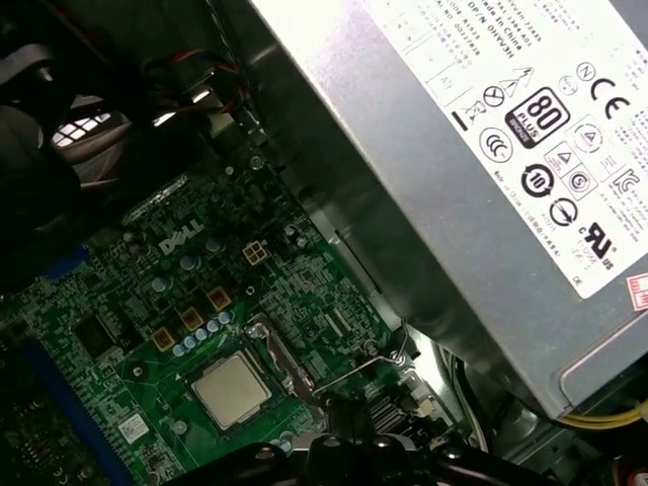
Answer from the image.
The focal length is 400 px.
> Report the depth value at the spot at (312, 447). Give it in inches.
Depth: 4.1 in.
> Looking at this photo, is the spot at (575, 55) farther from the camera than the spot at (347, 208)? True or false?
False.
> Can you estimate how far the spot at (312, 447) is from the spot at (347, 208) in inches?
Somewhere around 3.1 in.
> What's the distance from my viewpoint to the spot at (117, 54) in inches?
About 5.4 in from the camera.
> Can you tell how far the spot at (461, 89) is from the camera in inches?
3.2 in.
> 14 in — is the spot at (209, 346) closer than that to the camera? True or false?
True.
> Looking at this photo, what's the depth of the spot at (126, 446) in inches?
Maybe 8.5 in.
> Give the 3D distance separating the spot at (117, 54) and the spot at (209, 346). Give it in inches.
approx 5.7 in
